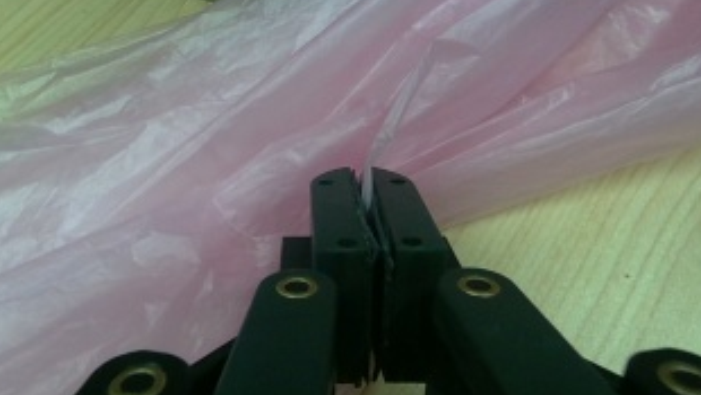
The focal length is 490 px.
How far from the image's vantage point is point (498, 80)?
121mm

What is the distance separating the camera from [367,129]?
118 millimetres

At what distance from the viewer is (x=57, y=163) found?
4.56 inches

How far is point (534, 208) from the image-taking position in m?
0.115

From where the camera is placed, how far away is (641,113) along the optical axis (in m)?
0.108

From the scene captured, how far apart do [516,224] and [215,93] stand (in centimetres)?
8.2

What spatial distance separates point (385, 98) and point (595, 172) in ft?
0.165

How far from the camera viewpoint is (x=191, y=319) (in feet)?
0.309

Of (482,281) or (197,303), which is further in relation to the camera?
(197,303)

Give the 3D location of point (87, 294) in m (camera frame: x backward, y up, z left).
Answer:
(-0.094, -0.019, 0.053)

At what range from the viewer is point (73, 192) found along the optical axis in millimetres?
109

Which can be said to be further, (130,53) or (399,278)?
(130,53)

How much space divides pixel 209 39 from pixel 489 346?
120mm

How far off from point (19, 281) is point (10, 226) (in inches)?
0.64

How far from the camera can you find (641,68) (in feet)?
0.396

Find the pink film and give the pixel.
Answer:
[179,161]

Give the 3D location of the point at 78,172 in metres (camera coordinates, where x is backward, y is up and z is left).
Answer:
(-0.113, 0.006, 0.065)

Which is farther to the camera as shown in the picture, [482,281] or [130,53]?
[130,53]
